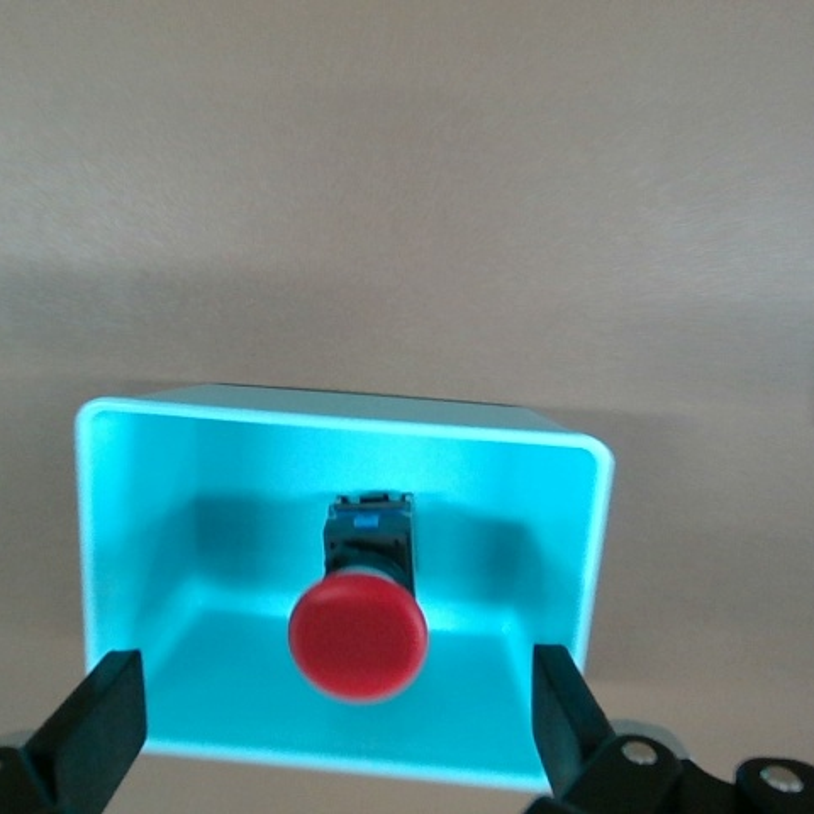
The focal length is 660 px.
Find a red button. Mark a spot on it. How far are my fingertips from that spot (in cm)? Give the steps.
Where the fingertips would meet: pixel (342, 662), depth ≈ 16.4 cm
Red button: pixel (356, 628), depth ≈ 17.8 cm
Ahead = object depth - fingertip depth = 17.8 - 16.4 = 1.4 cm
Right of the fingertips ≈ 0.3 cm
Down from the fingertips ≈ -0.4 cm
Straight-line distance = √(ahead² + right² + down²) = √(1.4² + 0.3² + (-0.4)²) = 1.5 cm
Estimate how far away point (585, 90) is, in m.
0.216
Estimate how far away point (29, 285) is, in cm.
24.0
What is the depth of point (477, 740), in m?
0.210
